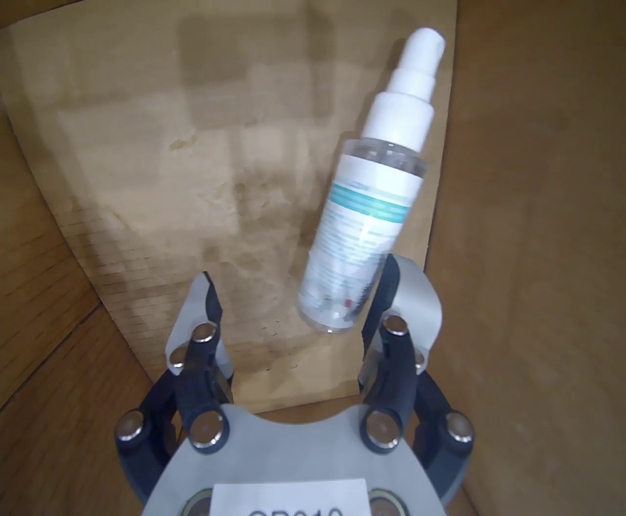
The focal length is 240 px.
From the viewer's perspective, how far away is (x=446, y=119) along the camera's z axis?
4.80 inches

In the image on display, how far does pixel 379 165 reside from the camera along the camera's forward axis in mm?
94

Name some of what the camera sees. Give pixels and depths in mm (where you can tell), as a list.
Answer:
- clear spray bottle (371, 194)
- box floor (161, 161): 113 mm

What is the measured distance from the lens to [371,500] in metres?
0.046

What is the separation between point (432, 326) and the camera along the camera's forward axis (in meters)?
0.085

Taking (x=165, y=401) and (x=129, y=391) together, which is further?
(x=129, y=391)

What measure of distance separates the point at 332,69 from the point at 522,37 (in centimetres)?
7.6

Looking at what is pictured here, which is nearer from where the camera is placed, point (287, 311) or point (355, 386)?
point (287, 311)

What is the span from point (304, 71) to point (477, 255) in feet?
0.412

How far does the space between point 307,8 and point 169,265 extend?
5.77 inches

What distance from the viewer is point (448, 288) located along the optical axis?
149 mm

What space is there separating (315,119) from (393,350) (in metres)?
0.108

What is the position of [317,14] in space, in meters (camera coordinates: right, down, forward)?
(0.005, -0.108, 0.095)

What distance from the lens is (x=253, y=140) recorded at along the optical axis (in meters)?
0.115

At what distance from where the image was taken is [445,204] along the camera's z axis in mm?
136

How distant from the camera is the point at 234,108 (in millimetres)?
108

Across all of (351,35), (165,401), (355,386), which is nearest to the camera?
(165,401)

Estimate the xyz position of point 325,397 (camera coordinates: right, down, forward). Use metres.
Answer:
(0.018, 0.129, 0.221)
